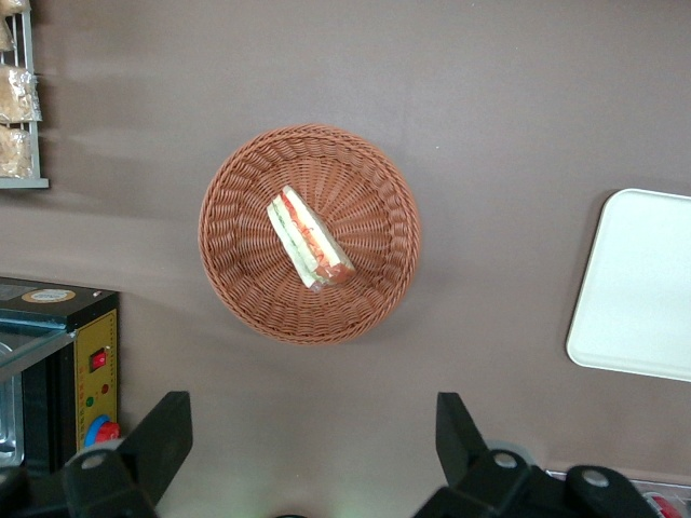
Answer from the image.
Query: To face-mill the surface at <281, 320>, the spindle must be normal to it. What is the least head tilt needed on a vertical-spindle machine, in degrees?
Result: 55
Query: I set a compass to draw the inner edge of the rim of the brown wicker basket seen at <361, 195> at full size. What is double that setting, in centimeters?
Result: 27
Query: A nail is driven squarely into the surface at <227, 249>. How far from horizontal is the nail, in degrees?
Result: 35
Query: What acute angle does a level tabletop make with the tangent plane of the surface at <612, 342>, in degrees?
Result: 2
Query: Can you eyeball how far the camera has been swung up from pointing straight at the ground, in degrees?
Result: 12
